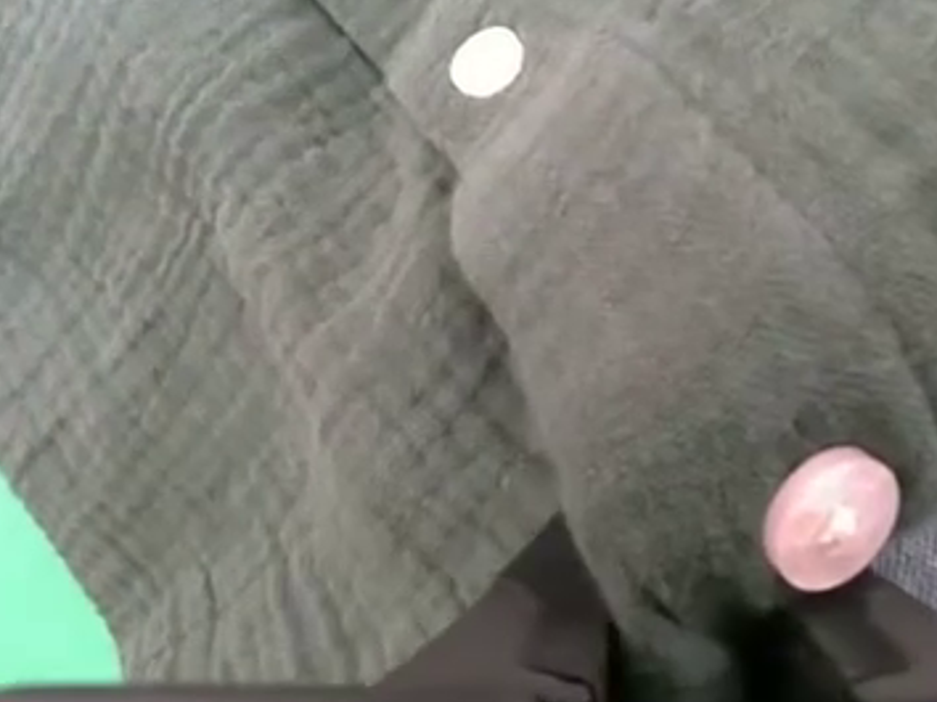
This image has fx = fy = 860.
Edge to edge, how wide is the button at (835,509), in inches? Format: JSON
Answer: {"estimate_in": 0.5}
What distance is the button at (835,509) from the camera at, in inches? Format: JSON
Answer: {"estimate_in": 2.8}
